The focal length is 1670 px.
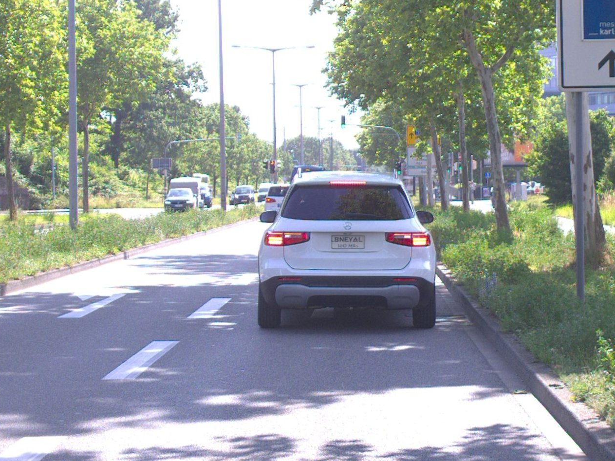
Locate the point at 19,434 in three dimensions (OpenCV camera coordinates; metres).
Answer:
(-1.74, 1.23, 10.18)

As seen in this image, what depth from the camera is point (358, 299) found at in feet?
52.9

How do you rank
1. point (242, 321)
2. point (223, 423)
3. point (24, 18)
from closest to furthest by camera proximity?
1. point (223, 423)
2. point (242, 321)
3. point (24, 18)

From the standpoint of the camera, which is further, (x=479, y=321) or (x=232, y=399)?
(x=479, y=321)

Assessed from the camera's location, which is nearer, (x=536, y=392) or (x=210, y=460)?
(x=210, y=460)

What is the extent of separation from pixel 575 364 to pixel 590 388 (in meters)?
1.13

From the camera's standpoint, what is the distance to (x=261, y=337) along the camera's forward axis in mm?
16413

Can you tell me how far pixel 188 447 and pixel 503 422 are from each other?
218 centimetres

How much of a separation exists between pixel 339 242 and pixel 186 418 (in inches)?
219

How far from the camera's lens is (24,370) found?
13535 millimetres

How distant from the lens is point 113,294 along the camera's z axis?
22747 millimetres

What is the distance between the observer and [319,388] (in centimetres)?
1236

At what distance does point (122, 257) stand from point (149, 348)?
16490mm

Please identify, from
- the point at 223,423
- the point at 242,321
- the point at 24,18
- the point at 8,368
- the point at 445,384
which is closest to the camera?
the point at 223,423

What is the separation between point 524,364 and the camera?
44.9 feet

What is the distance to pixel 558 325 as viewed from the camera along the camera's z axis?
13.9 metres

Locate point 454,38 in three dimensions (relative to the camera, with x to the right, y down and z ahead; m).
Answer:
(3.58, -4.66, 40.61)

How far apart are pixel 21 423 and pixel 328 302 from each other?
6.02 meters

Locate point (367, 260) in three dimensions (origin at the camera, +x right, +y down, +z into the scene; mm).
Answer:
(586, 288, 16189)

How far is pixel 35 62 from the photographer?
5598 cm

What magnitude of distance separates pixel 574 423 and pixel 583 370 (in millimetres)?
1717

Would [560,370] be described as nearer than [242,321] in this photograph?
Yes

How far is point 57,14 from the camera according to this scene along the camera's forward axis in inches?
2227
